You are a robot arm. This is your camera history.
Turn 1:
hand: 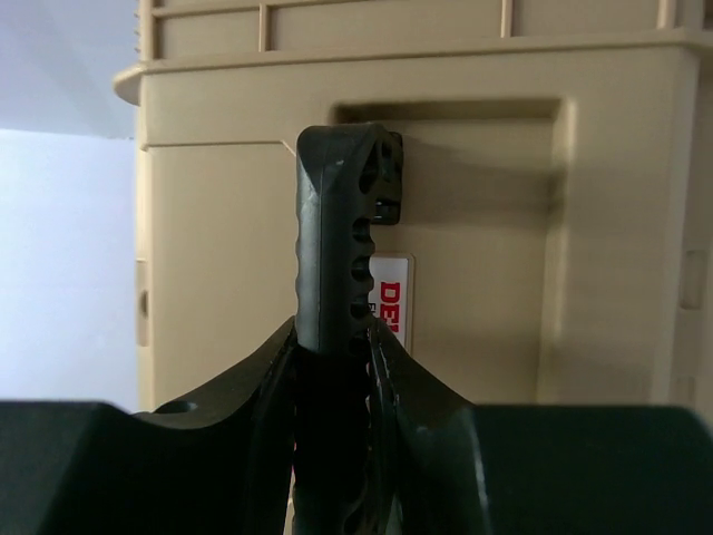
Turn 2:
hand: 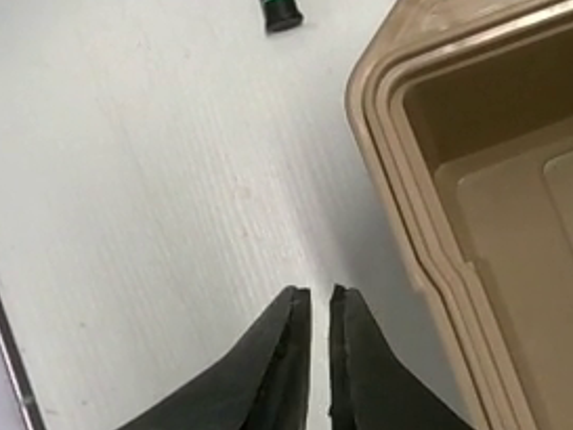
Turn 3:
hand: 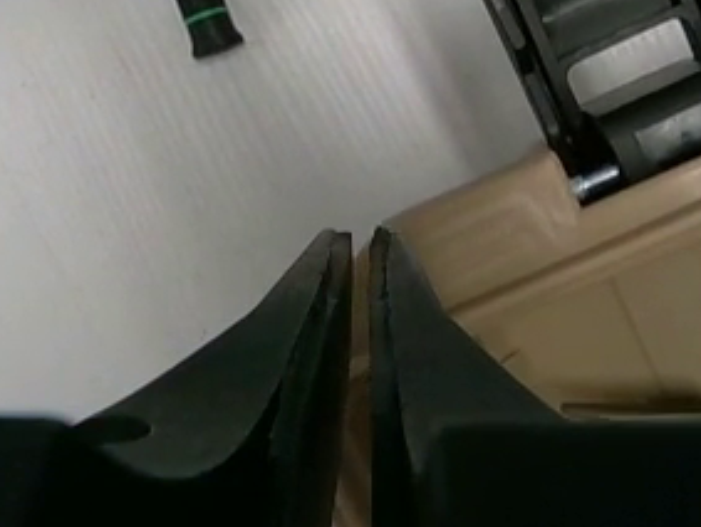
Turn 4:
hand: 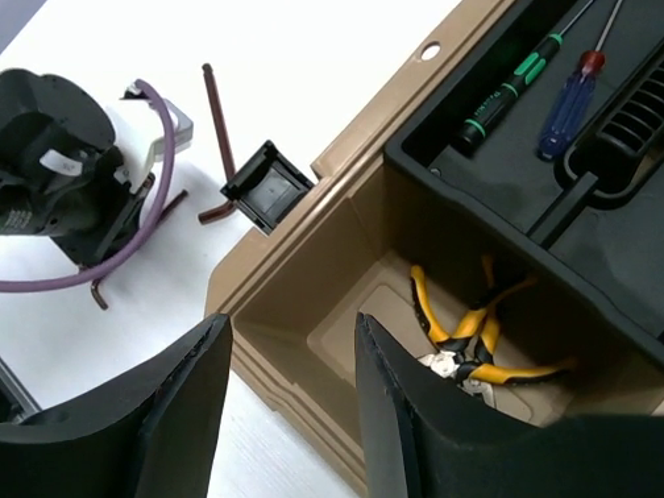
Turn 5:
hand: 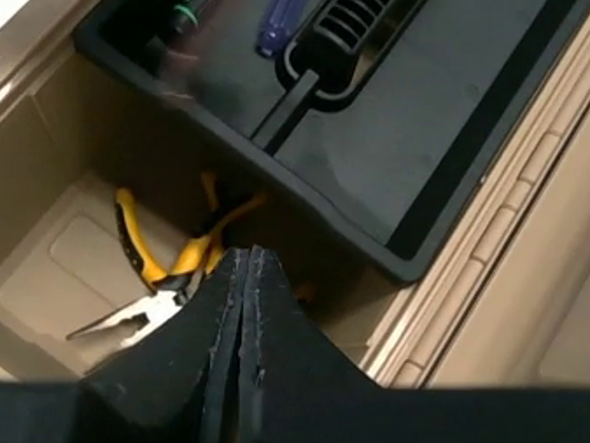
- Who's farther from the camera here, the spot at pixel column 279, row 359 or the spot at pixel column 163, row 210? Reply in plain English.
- The spot at pixel column 163, row 210 is the farther one.
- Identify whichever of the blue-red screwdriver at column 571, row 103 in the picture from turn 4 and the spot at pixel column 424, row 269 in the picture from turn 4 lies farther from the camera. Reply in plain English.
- The spot at pixel column 424, row 269 in the picture from turn 4 sits farther back.
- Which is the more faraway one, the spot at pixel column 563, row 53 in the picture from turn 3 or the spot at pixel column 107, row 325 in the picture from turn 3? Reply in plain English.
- Probably the spot at pixel column 107, row 325 in the picture from turn 3.
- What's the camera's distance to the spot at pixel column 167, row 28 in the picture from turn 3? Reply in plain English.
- I'd estimate 36 centimetres.
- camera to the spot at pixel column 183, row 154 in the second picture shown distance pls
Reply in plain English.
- Around 43 centimetres.
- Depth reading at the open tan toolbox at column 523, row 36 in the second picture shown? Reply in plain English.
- I'd estimate 24 centimetres.
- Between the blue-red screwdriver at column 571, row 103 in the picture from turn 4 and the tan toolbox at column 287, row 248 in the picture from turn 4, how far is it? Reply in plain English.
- The distance is about 20 centimetres.
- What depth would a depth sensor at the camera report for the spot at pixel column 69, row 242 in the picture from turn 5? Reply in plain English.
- It's roughly 46 centimetres from the lens.
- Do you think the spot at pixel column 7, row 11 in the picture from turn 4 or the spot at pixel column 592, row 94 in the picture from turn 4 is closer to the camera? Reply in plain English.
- I'd say the spot at pixel column 592, row 94 in the picture from turn 4.
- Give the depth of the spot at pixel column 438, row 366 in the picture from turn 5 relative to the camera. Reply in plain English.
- 31 centimetres.
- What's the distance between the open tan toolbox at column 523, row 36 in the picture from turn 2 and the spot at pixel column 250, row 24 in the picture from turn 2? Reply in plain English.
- Roughly 21 centimetres in a straight line.
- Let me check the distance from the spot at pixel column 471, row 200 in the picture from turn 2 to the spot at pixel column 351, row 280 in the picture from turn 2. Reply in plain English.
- Around 7 centimetres.
